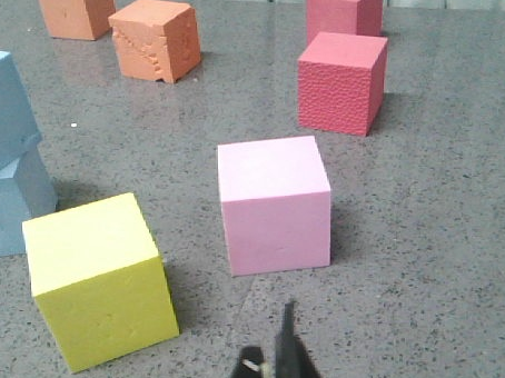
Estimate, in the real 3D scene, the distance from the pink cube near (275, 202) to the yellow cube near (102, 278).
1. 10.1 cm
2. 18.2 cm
1
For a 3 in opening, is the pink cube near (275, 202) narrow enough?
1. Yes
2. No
1
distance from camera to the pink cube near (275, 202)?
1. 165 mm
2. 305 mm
2
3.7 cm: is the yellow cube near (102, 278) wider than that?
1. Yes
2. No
1
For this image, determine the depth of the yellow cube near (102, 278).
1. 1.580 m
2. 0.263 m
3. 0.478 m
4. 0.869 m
2
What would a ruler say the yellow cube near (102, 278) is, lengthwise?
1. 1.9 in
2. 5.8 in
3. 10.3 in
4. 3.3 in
4
